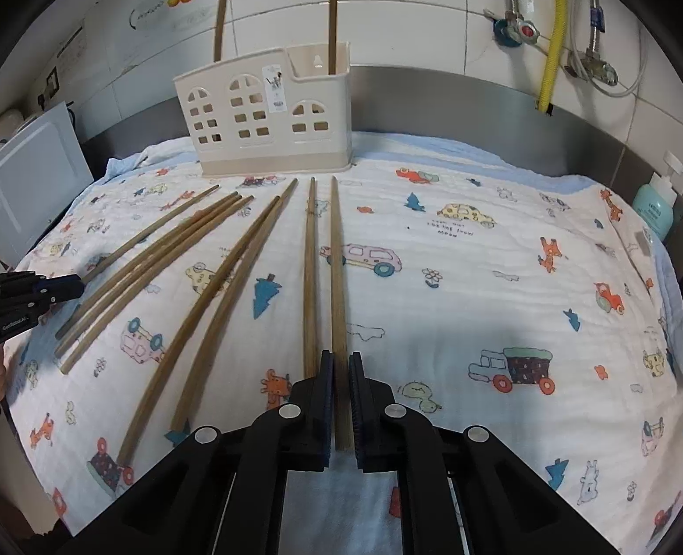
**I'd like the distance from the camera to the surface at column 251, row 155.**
26.9cm

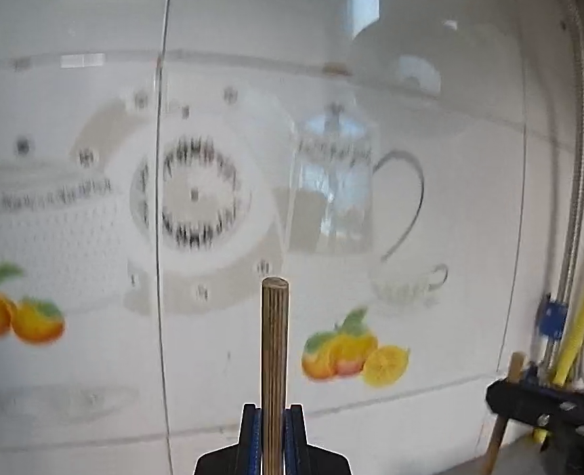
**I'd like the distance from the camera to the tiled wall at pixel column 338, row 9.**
27.2cm

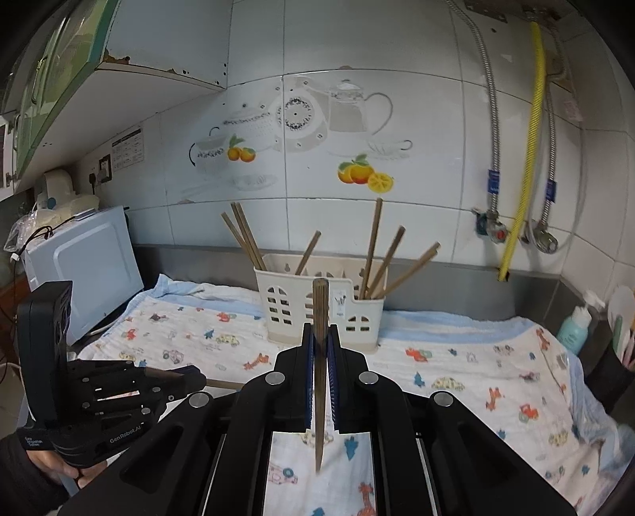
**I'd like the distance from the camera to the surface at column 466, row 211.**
38.6cm

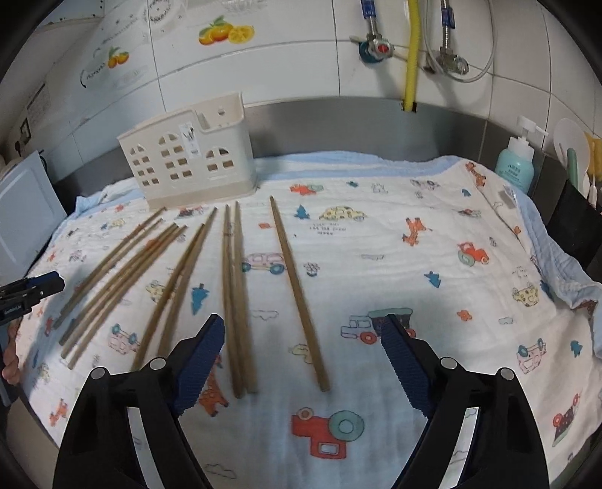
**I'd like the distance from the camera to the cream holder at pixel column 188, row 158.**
26.4cm

